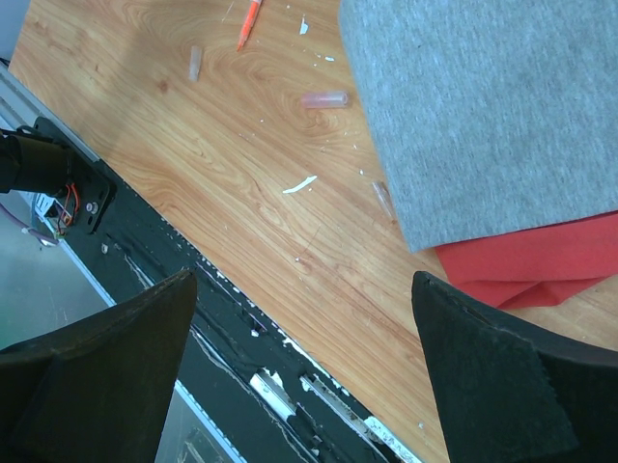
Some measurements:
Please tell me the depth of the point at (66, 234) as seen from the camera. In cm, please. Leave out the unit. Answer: 47.3
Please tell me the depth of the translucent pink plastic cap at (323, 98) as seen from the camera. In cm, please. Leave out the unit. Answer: 29.7
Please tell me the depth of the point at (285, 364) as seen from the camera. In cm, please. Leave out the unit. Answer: 31.6
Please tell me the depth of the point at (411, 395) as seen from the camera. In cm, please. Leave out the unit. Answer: 26.5
